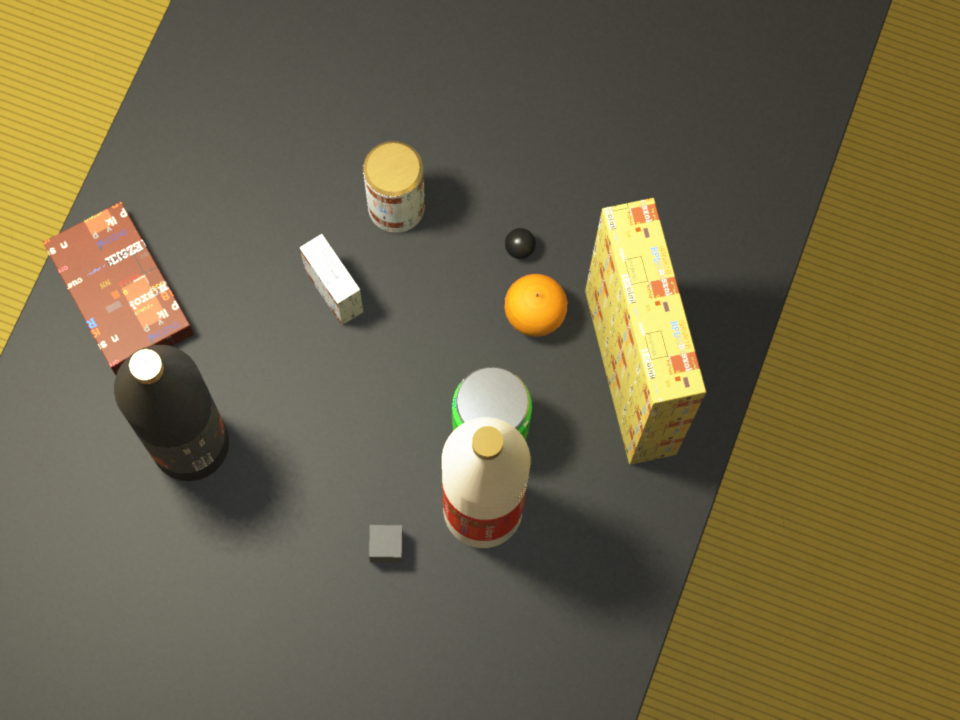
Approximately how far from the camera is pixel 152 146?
2174 millimetres

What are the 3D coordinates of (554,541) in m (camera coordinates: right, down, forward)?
(0.083, 0.201, 2.044)

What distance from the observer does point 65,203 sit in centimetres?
306.6

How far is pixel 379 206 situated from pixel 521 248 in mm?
170

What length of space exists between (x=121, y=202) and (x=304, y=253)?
0.233 meters

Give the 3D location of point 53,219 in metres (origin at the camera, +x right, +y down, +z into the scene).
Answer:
(-0.707, -0.233, 3.058)

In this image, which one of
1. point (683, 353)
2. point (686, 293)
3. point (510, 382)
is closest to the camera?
point (683, 353)

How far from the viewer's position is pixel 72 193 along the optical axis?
307.1 centimetres

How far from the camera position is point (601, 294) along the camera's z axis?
2.008 m

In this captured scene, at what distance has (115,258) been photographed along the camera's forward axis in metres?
2.094

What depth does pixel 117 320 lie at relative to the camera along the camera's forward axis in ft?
6.800

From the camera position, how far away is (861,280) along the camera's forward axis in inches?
119.87

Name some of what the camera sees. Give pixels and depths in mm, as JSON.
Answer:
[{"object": "box", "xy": [331, 279], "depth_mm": 2043}]

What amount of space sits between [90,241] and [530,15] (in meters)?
0.592

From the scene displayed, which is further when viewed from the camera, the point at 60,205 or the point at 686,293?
the point at 60,205

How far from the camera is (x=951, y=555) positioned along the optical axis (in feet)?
9.563

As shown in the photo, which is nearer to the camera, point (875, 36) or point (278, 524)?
point (278, 524)

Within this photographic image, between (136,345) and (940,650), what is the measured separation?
4.735ft
